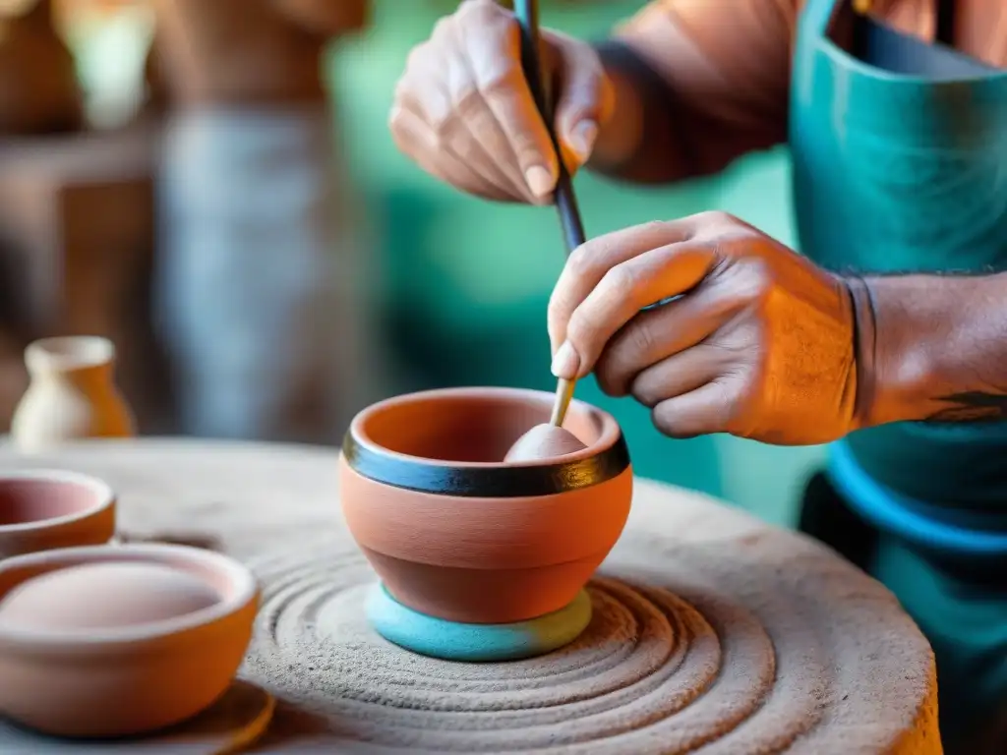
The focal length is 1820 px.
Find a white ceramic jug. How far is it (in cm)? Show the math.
Location: (70, 394)
Edges: (24, 451), (112, 343)
Span in pixels = sqrt((112 - 24)**2 + (451 - 343)**2) = 139 px
Actual span ~ 7.4 cm
Depth = focal length * actual span / span in pixels = 1820 * 7.4 / 139 = 96.9 cm
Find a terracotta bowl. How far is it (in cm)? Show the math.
Location: (483, 502)
Edges: (339, 485), (623, 520)
Span in pixels = sqrt((623 - 339)**2 + (520 - 485)**2) = 286 px
Actual span ~ 10.9 cm
Depth = focal length * actual span / span in pixels = 1820 * 10.9 / 286 = 69.4 cm
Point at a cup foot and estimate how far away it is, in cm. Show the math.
Location: (475, 634)
Edges: (371, 624), (578, 634)
Span in pixels = sqrt((578 - 371)**2 + (634 - 624)**2) = 207 px
Actual span ~ 8.0 cm
Depth = focal length * actual span / span in pixels = 1820 * 8.0 / 207 = 70.3 cm
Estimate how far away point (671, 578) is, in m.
0.786
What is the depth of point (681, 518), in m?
0.862
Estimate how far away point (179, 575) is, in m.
0.638
